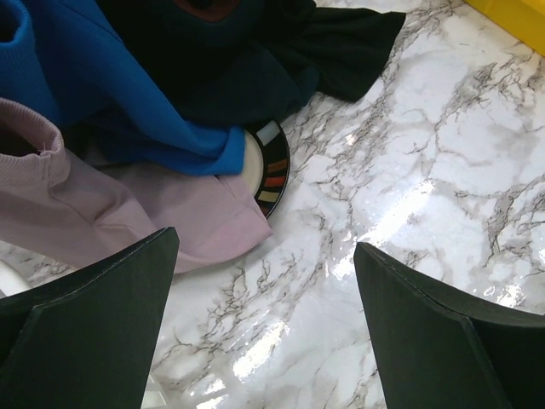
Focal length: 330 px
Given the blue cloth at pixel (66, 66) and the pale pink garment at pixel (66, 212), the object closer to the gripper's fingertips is the pale pink garment.
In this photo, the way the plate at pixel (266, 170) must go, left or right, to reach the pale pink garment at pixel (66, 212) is left.
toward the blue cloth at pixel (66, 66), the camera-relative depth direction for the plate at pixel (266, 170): closer
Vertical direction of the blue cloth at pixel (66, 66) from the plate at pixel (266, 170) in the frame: up
